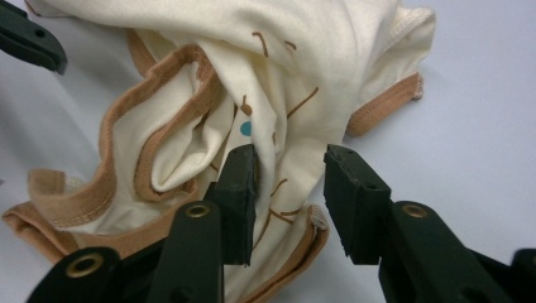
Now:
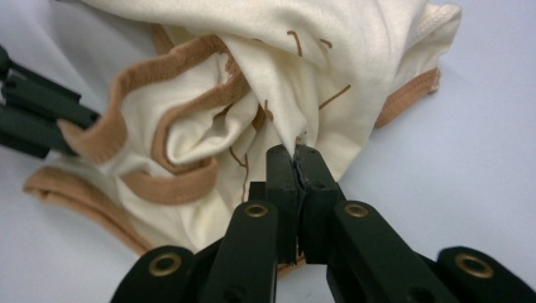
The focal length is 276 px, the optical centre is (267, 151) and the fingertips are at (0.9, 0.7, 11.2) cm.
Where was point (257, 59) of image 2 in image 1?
[229, 59]
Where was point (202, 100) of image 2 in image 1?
[180, 117]
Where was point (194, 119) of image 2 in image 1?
[174, 138]
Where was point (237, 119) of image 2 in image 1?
[215, 130]
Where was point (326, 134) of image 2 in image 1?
[300, 139]
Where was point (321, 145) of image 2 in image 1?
[295, 150]
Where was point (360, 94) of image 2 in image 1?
[329, 95]
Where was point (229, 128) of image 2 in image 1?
[208, 141]
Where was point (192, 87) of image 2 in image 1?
[169, 105]
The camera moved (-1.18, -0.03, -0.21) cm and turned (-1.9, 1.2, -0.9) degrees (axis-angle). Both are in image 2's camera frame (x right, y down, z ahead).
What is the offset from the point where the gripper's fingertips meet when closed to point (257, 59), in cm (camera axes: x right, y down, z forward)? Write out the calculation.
Match in image 1: (229, 59)
Lens distortion: small
Without the rotation = (229, 59) rotated by (1.9, -1.2, 0.9) degrees = (224, 48)
Disparity in x = 224 - 257 = -33 px
Pixels from centre = 224 - 267 = -43 px
Depth = (focal length × move right - pixels from centre × move ahead) / disparity = (276 × (-1.18) - (-43) × (-0.21)) / (-33) = (-325.68 - 9.03) / (-33) = -334.71 / (-33) = 10.1 cm
Right of the camera = (x - centre x) × depth / focal length = (257 - 267) × 10.1 / 276 = -0.4 cm
Down from the camera = (y - centre y) × depth / focal length = (59 - 151) × 10.1 / 276 = -3.4 cm
From the fingertips = (right, down, depth) - fingertips = (-0.4, -3.4, 10.1) - (0.9, 0.7, 11.2) = (-1.3, -4.1, -1.1) cm
Would closing now pinch that exact spot? no
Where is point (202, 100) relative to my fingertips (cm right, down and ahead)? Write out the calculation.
Match in image 1: (180, 117)
Lens distortion: small
Without the rotation = (180, 117) rotated by (1.9, -1.2, 0.9) degrees = (174, 106)
Disparity in x = 174 - 202 = -28 px
Pixels from centre = 174 - 267 = -93 px
Depth = (focal length × move right - pixels from centre × move ahead) / disparity = (276 × (-1.18) - (-93) × (-0.21)) / (-28) = (-325.68 - 19.53) / (-28) = -345.21 / (-28) = 12.3 cm
Right of the camera = (x - centre x) × depth / focal length = (202 - 267) × 12.3 / 276 = -2.9 cm
Down from the camera = (y - centre y) × depth / focal length = (100 - 151) × 12.3 / 276 = -2.3 cm
From the fingertips = (right, down, depth) - fingertips = (-2.9, -2.3, 12.3) - (0.9, 0.7, 11.2) = (-3.8, -3.0, 1.1) cm
Would closing now pinch that exact spot? no
